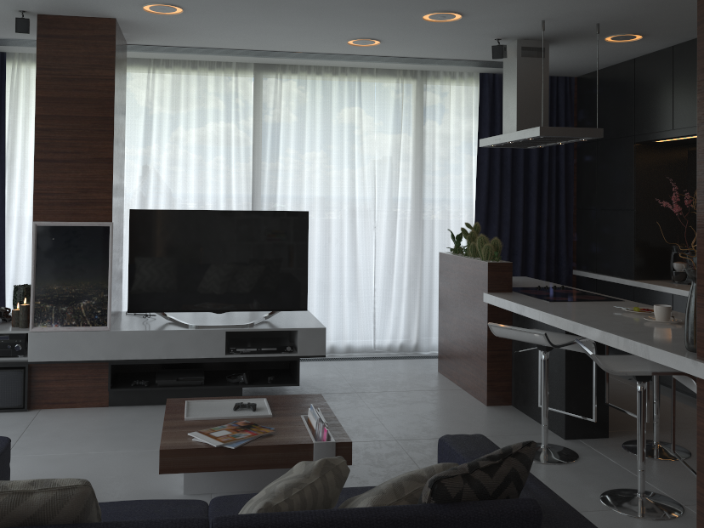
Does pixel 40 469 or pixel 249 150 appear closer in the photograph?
pixel 40 469

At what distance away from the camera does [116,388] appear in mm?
4914

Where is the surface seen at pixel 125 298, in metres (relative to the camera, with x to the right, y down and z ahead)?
(-1.93, 0.30, 6.40)

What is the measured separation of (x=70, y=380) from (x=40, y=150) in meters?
1.50

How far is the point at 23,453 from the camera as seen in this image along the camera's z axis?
13.3 feet

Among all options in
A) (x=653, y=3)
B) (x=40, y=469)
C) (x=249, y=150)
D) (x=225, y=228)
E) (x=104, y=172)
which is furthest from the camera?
(x=249, y=150)

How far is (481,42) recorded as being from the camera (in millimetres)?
5476

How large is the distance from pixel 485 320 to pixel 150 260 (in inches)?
90.8

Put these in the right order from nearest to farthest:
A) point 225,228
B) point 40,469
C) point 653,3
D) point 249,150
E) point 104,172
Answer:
point 40,469 → point 653,3 → point 104,172 → point 225,228 → point 249,150

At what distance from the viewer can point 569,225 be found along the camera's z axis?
7098mm

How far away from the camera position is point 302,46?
5628mm

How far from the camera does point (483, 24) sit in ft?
16.1

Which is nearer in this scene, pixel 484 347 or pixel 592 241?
pixel 484 347

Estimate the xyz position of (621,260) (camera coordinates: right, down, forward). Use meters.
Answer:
(2.22, -0.04, 6.32)

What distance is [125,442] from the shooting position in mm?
4274

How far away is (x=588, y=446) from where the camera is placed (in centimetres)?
440

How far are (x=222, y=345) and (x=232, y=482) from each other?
5.05 ft

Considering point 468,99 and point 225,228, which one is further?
point 468,99

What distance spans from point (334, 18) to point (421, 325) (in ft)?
10.3

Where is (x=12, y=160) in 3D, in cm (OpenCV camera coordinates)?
(-281, -85, 606)

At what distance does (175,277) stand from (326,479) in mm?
3275

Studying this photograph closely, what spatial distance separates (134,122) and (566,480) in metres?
4.40

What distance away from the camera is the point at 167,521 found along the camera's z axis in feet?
5.92
